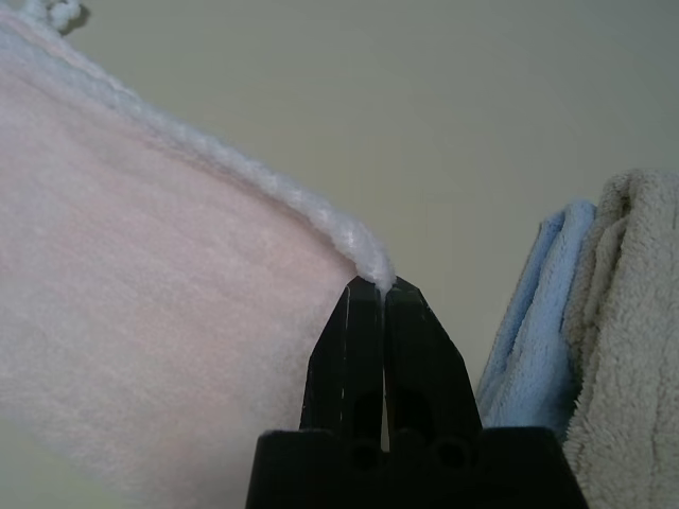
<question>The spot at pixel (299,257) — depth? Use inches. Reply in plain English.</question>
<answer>Looks like 6.1 inches.</answer>
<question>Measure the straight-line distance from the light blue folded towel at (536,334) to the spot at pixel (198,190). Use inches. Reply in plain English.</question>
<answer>It comes to 5.5 inches.</answer>
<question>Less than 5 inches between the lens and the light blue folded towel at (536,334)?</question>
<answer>No.</answer>
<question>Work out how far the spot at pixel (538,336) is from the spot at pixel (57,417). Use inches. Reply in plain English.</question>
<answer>Estimated: 6.5 inches.</answer>
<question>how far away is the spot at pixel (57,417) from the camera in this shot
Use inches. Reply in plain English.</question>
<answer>I'd say 5.0 inches.</answer>
